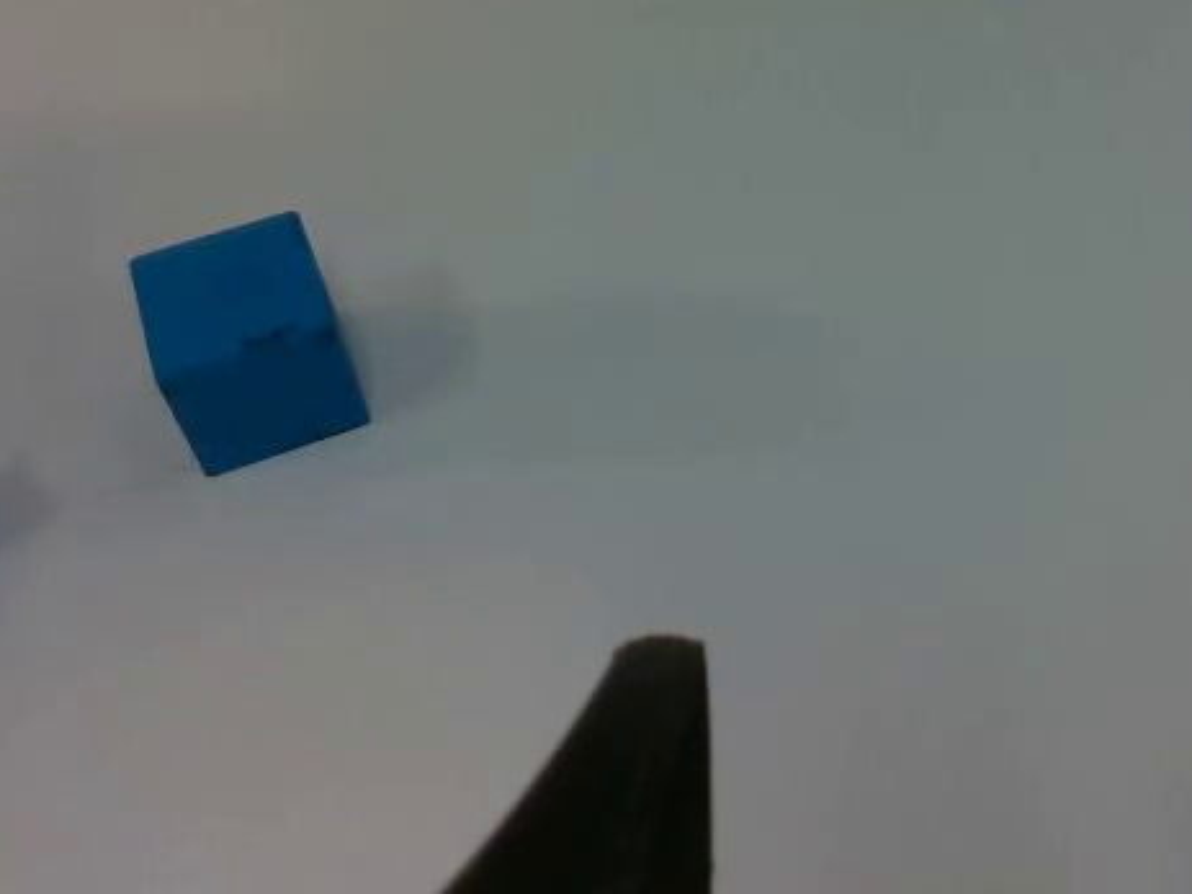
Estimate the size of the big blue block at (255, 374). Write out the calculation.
Real size ≈ 6.8 cm
Edges: (209, 235), (282, 455)
Apparent size = √((282 − 209)² + (455 − 235)²) = 232 px
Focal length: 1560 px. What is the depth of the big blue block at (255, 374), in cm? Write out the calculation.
Depth = focal length × real size / apparent size = 1560 × 6.8 / 232 = 45.7 cm
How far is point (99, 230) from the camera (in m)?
0.533
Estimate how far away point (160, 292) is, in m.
0.446
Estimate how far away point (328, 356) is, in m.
0.449
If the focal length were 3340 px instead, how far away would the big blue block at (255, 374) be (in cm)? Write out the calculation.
Depth = focal length × real size / apparent size = 3340 × 6.8 / 232 = 97.9 cm
